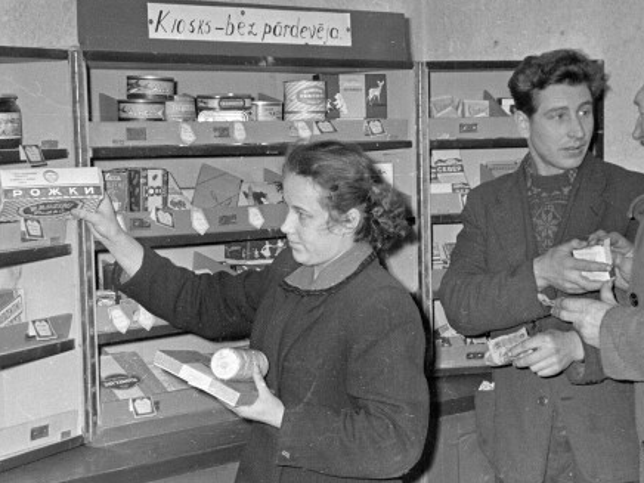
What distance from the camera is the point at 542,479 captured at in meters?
3.31

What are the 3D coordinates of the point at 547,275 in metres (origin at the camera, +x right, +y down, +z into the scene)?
(0.65, 0.10, 3.25)

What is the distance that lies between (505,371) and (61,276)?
4.63ft

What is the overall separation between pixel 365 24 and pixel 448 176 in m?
0.74

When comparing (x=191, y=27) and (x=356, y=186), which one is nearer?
(x=356, y=186)

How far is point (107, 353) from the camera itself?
3.98 metres

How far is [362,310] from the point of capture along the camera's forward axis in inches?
105

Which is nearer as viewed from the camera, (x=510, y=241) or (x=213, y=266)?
(x=510, y=241)

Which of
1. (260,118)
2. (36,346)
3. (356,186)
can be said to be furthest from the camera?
(260,118)

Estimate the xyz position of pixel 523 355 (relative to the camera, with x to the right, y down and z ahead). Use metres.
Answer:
(0.57, 0.32, 3.19)

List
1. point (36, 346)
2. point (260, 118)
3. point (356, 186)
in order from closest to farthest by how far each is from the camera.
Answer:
point (356, 186)
point (36, 346)
point (260, 118)

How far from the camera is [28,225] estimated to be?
3.37 metres

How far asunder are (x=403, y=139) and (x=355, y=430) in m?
1.86

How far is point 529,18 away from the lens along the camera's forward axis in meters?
4.80

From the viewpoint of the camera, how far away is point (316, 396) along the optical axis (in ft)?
8.79

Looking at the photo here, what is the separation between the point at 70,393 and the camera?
11.6 ft

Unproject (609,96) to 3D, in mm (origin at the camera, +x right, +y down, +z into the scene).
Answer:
(1168, -588, 4552)

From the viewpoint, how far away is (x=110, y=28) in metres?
3.56

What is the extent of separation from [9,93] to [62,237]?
0.46 meters

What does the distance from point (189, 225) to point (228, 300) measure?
25.6 inches

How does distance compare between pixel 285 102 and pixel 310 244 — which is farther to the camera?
pixel 285 102

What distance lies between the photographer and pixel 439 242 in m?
4.67

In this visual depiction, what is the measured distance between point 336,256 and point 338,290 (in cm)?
10
